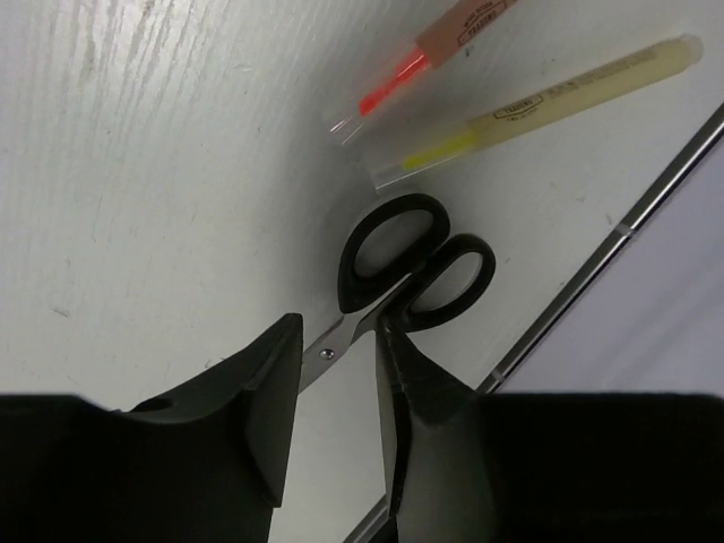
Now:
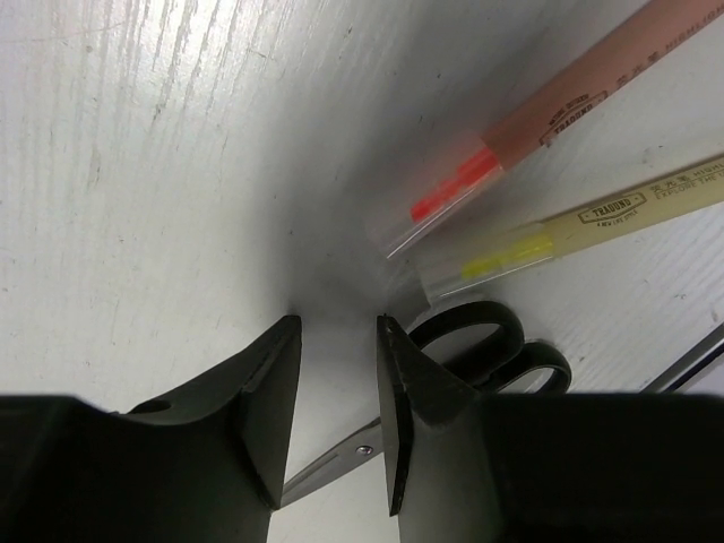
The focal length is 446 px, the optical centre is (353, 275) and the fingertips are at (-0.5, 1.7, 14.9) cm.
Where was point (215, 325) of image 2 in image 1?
[190, 221]
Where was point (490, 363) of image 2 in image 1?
[426, 250]
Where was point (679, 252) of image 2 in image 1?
[575, 155]
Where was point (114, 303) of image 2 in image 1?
[98, 197]
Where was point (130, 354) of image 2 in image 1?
[109, 251]
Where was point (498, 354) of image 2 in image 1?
[431, 241]
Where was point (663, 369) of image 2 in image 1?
[572, 274]
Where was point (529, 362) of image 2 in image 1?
[459, 248]
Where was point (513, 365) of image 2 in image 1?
[445, 252]
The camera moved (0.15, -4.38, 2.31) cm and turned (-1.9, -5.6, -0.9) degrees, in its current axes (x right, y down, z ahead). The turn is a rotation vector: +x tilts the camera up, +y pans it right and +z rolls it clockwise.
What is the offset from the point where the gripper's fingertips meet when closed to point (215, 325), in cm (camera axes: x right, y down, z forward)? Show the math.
Same point in image 1: (190, 221)
Lens distortion: small
Without the rotation = (190, 221) rotated by (1.9, 5.6, 0.9) degrees = (238, 206)
Parallax in y = 206 - 325 = -119 px
Pixels from centre = 206 - 275 = -69 px
Depth = (focal length * move down - pixels from centre * move ahead) / parallax = (446 * (-4.38) - (-69) * 2.31) / (-119) = (-1953.48 - (-159.39)) / (-119) = -1794.09 / (-119) = 15.1 cm
Right of the camera = (x - centre x) * depth / focal length = (215 - 353) * 15.1 / 446 = -4.7 cm
Down from the camera = (y - centre y) * depth / focal length = (325 - 275) * 15.1 / 446 = 1.7 cm
From the fingertips = (right, down, depth) - fingertips = (-4.7, 1.7, 15.1) - (-0.5, 1.7, 14.9) = (-4.2, 0.0, 0.2) cm
Between the fingers? maybe
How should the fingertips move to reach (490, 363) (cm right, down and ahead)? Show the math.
Same point in image 1: (426, 250)
Lens distortion: small
Without the rotation = (426, 250) rotated by (1.9, 5.6, 0.9) degrees = (472, 236)
Parallax in y = 236 - 363 = -127 px
Pixels from centre = 236 - 275 = -39 px
Depth = (focal length * move down - pixels from centre * move ahead) / parallax = (446 * (-4.38) - (-39) * 2.31) / (-127) = (-1953.48 - (-90.09)) / (-127) = -1863.39 / (-127) = 14.7 cm
Right of the camera = (x - centre x) * depth / focal length = (490 - 353) * 14.7 / 446 = 4.5 cm
Down from the camera = (y - centre y) * depth / focal length = (363 - 275) * 14.7 / 446 = 2.9 cm
From the fingertips = (right, down, depth) - fingertips = (4.5, 2.9, 14.7) - (-0.5, 1.7, 14.9) = (5.0, 1.2, -0.2) cm
Between the fingers? no
